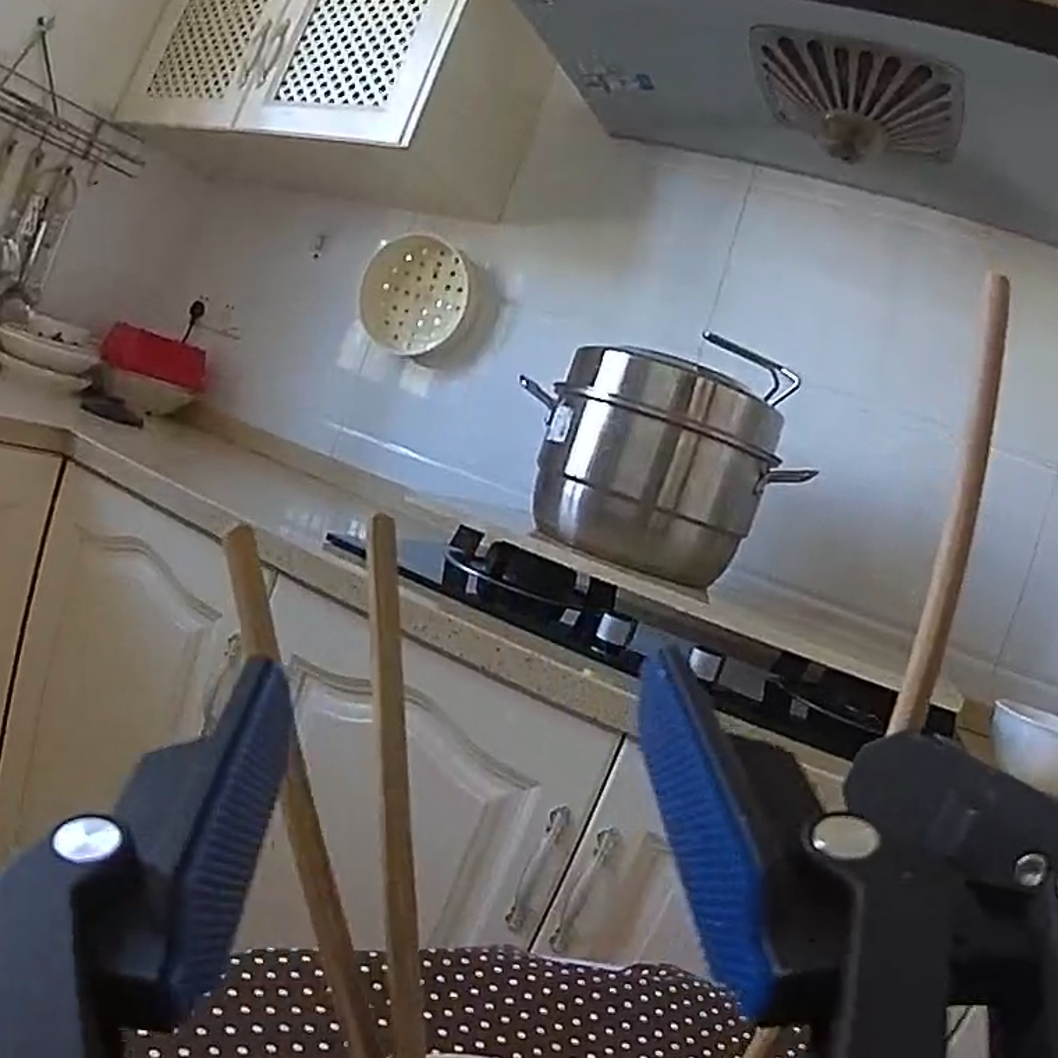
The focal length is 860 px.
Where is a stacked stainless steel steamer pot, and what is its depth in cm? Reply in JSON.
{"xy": [653, 468], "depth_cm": 94.5}
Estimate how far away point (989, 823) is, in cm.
9.8
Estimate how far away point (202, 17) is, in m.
1.488
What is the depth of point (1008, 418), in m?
1.067
